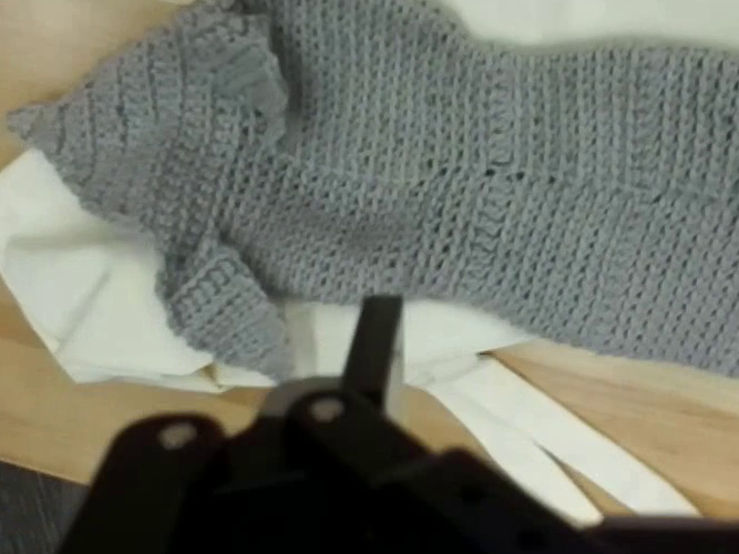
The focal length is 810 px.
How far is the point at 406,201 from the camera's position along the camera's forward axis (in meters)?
0.352

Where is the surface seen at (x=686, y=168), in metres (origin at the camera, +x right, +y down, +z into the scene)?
(0.124, -0.042, 0.304)

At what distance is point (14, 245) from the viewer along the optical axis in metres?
0.410

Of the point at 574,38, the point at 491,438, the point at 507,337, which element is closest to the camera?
the point at 574,38

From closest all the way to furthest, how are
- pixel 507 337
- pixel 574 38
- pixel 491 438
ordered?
pixel 574 38 < pixel 507 337 < pixel 491 438

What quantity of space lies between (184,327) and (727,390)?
0.823 ft

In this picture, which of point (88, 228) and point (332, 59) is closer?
point (332, 59)

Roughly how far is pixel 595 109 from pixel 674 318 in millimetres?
97

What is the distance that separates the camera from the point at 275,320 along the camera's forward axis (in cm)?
35.0

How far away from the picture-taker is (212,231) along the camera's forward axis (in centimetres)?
36.6

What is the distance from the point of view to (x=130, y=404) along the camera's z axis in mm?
485

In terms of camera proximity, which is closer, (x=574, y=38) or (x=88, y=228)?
(x=574, y=38)

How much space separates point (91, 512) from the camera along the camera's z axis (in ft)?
0.319

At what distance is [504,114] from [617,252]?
0.074 m

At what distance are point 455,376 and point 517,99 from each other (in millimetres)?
151

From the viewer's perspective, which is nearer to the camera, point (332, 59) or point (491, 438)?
point (332, 59)

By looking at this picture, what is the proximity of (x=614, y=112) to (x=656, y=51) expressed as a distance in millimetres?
28

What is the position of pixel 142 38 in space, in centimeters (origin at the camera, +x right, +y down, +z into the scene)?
(-9.8, -10.5, 37.0)

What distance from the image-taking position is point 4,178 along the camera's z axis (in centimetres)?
40.7

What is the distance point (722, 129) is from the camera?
29.3 centimetres

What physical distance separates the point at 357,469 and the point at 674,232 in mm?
254

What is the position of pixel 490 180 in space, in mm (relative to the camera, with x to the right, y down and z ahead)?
(51, -41, 336)

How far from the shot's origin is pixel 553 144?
32.1 centimetres
